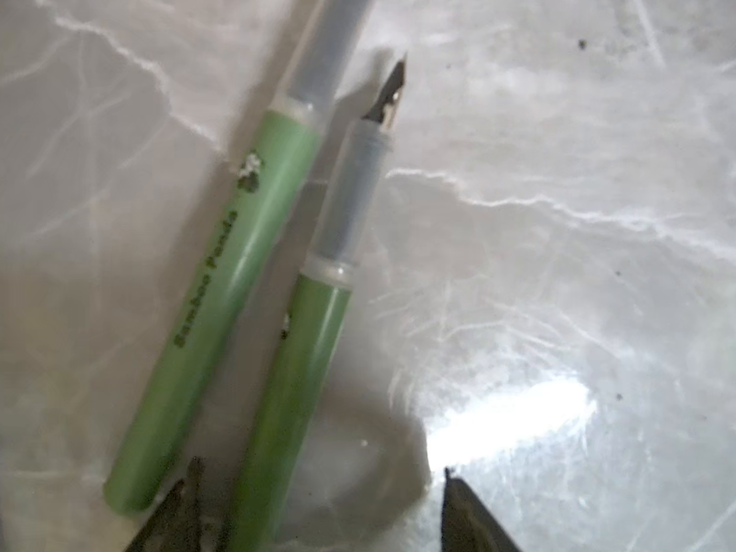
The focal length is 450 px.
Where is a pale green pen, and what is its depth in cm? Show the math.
Pixel: (321, 296)
Endpoints: (276, 353), (327, 368)
Span in the image = sqrt((327 - 276)**2 + (368 - 353)**2) = 53 px
Actual span ~ 1.0 cm
Distance from the camera = focal length * actual span / span in the image = 450 * 1.0 / 53 = 8.5 cm
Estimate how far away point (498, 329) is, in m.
0.10
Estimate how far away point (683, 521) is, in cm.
11.3
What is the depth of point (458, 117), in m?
0.10
